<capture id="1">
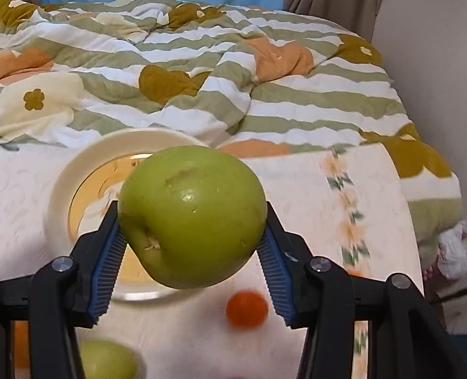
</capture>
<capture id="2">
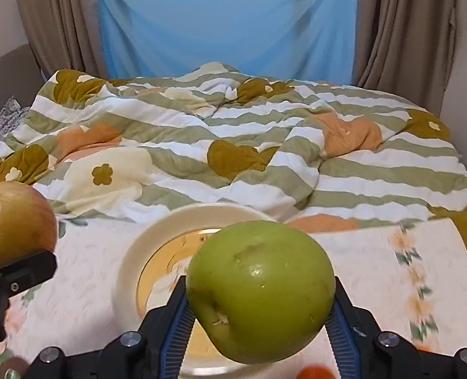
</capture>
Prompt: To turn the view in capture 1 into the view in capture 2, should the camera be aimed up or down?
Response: Up

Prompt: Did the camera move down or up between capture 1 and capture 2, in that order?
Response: Up

